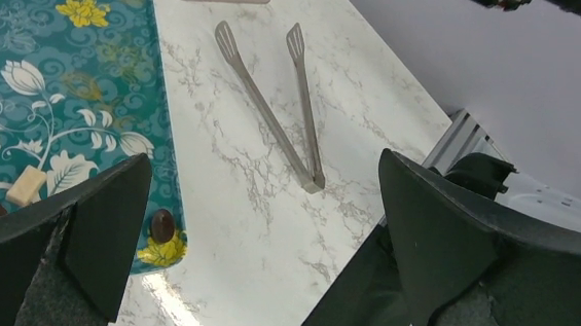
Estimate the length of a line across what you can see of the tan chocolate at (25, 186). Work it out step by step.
Physical size ≈ 3.5 cm
Endpoints: (16, 203), (36, 169)
Size in the image = √((36 - 16)² + (203 - 169)²) = 39 px
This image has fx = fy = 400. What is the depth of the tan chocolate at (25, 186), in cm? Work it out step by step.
Depth = focal length · physical size / size in the image = 400 · 3.5 / 39 = 35.9 cm
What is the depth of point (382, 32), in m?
0.857
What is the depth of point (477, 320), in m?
0.079
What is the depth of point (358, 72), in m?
0.718
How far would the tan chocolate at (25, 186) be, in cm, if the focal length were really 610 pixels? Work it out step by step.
Depth = focal length · physical size / size in the image = 610 · 3.5 / 39 = 54.7 cm
